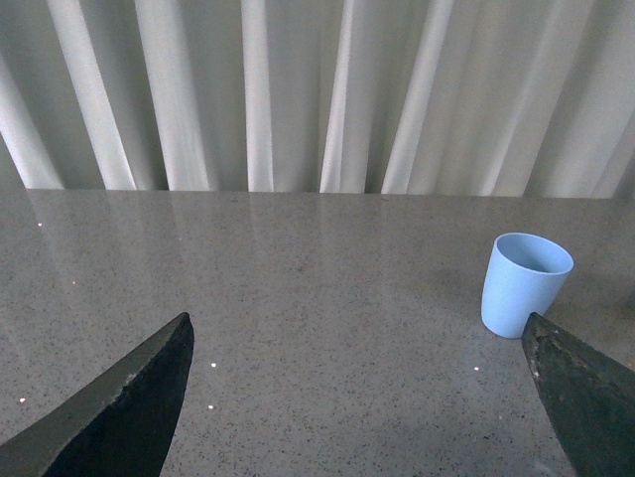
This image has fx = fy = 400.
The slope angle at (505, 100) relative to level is 86°.
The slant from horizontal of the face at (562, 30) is 85°.
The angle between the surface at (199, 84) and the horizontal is 89°.
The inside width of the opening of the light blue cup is 7.0 cm.
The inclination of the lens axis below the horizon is 31°.
